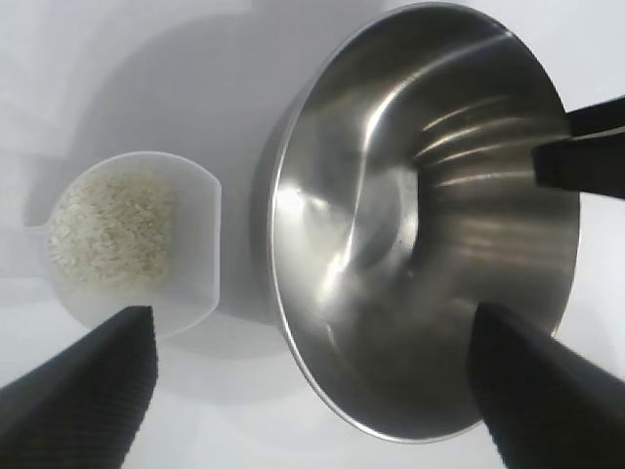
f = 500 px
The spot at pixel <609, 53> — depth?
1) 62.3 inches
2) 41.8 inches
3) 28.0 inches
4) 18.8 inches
4
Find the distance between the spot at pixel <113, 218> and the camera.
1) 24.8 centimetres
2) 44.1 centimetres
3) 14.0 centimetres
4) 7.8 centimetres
1
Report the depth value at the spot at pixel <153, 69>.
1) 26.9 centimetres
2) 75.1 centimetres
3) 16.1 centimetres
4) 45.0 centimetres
1
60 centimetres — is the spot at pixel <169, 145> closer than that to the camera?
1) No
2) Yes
2
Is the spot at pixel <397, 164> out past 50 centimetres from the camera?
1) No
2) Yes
1
